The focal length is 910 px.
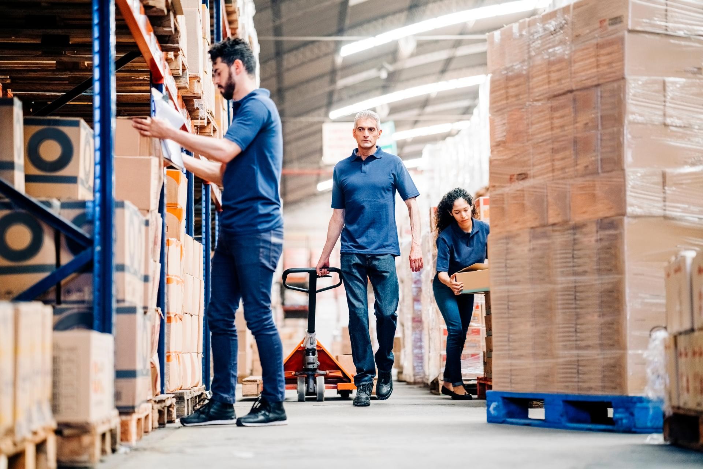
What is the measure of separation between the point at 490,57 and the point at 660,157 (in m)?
1.22

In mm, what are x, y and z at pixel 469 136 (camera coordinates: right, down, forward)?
(1296, -1076, 9945)

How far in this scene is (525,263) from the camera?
4.80 metres

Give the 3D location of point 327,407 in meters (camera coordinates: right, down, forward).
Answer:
(-0.18, 1.27, 6.67)

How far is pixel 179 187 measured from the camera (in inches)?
243

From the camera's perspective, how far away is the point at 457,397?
307 inches

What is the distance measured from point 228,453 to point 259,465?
44 centimetres

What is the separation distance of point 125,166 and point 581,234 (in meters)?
2.38

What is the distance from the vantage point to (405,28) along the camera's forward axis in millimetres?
16703

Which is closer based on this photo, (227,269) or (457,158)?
(227,269)

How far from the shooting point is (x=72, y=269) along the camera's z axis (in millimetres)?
3781

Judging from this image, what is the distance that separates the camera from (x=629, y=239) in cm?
433

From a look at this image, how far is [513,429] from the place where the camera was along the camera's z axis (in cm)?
456

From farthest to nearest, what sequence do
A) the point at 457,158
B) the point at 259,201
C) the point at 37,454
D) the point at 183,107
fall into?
the point at 457,158 > the point at 183,107 > the point at 259,201 > the point at 37,454

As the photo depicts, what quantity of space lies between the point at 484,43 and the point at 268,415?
51.1ft

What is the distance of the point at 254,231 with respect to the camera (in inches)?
179

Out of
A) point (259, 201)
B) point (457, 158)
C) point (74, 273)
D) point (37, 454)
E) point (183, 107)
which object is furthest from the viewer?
point (457, 158)

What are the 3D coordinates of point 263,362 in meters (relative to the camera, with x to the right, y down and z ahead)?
(-0.45, 0.66, 4.67)

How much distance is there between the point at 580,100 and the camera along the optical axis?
4605mm

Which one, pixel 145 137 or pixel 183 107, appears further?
pixel 183 107

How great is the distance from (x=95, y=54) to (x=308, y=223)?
2873 cm

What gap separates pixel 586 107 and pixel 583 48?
1.03 feet

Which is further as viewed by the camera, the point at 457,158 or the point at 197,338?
the point at 457,158
